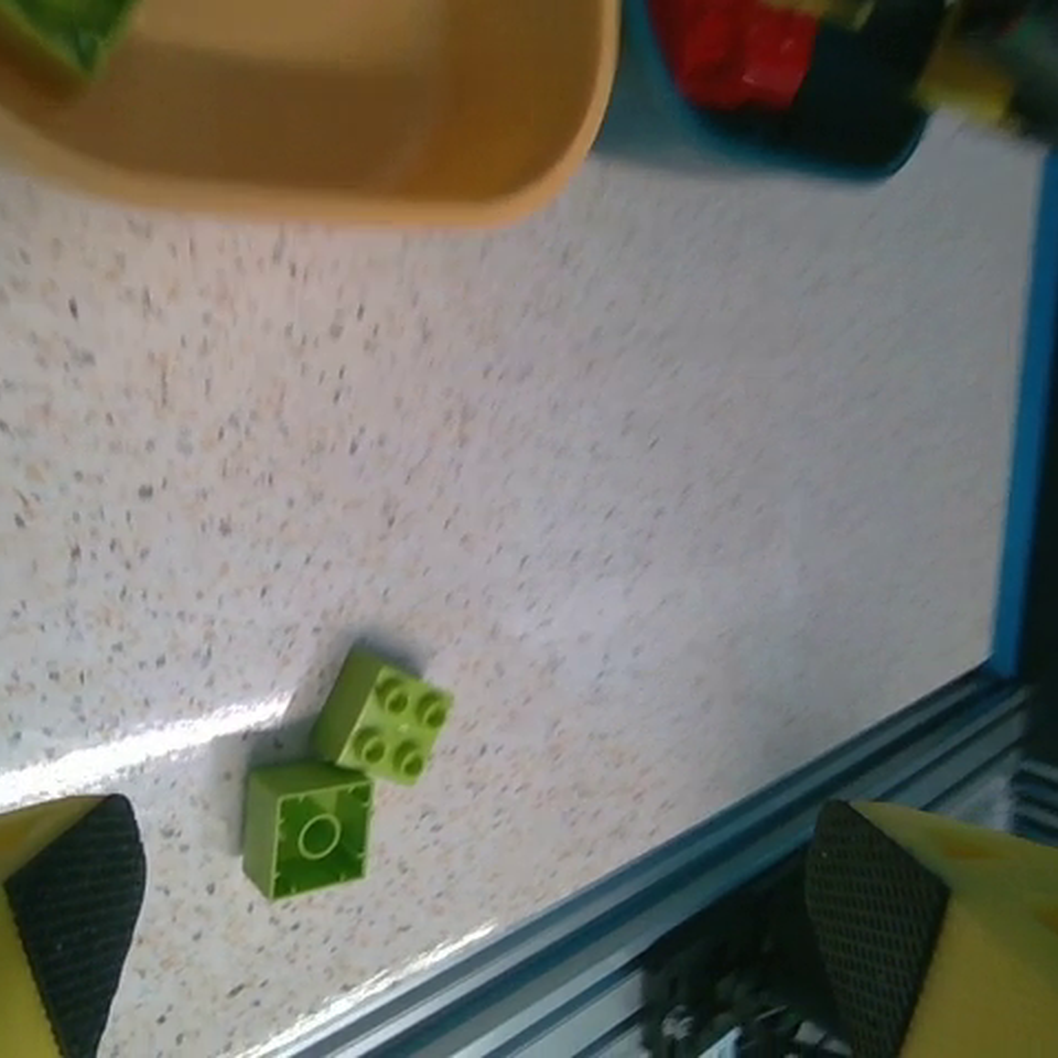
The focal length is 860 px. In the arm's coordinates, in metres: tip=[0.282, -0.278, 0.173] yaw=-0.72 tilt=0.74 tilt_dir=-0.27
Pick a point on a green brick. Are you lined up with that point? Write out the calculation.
Green brick: at (309, 810)
Where the gripper would land if lowered vertically: (75, 580)
Gap right in the picture ≈ 0.053 m
Gap up in the picture ≈ -0.073 m
Picture right, in the arm's axes = (cos(yaw), sin(yaw)) = (cos(-0.72), sin(-0.72)) = (0.752, -0.659)
Picture up, in the arm's axes = (-sin(yaw), cos(yaw)) = (0.659, 0.752)
Move = gap right × picture right + gap up × picture up = 0.053 × (0.752, -0.659) + (-0.073) × (0.659, 0.752) = (-0.008, -0.090) m
New position = tip + move = (0.282, -0.278) + (-0.008, -0.090) = (0.274, -0.368) m
Distance to move = √((-0.008)² + (-0.090)²) = 0.090 m
Lined up (within 0.02 m)? 0.090 ≥ 0.02, so no
